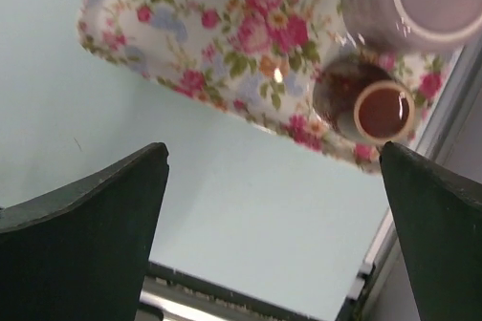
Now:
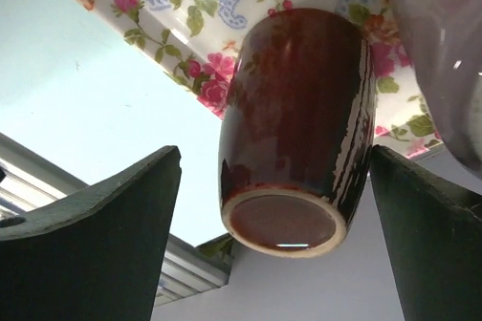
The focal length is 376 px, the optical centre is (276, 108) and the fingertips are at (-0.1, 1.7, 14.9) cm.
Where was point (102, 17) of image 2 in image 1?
[232, 113]
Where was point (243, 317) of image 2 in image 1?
out of view
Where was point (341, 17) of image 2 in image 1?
[345, 63]
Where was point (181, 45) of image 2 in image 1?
[272, 118]
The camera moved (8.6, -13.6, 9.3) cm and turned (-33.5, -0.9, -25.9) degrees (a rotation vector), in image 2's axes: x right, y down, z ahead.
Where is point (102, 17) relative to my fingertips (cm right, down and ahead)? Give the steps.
In image 1: (232, 113)
Lens distortion: small
Corrected for the turn = (232, 113) rotated by (33.5, 0.9, 25.9) degrees = (289, -149)
Shift in x = 289 − 102 = 187 px
Pixels from centre = 289 − 276 = 13 px
Depth = (focal length × move right − pixels from centre × move ahead) ÷ shift = (376 × 8.6 − 13 × 9.3) ÷ 187 = (3233.6 − 120.9) ÷ 187 = 3112.7 ÷ 187 = 16.6 cm
Right of the camera = (x − centre x) × depth ÷ focal length = (102 − 276) × 16.6 ÷ 376 = -7.7 cm
Down from the camera = (y − centre y) × depth ÷ focal length = (17 − 108) × 16.6 ÷ 376 = -4.0 cm
From the fingertips = (right, down, depth) − fingertips = (-7.7, -4.0, 16.6) − (-0.1, 1.7, 14.9) = (-7.6, -5.7, 1.7) cm
Between the fingers? no
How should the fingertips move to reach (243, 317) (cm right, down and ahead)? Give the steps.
In image 1: out of view, so can't triangulate
Depth ≈ 32.4 cm
Right of the camera ≈ -2.9 cm
Down from the camera ≈ 18.3 cm
From the fingertips = (right, down, depth) − fingertips = (-2.9, 18.3, 32.4) − (-0.1, 1.7, 14.9) = (-2.8, 16.6, 17.5) cm
Between the fingers? no
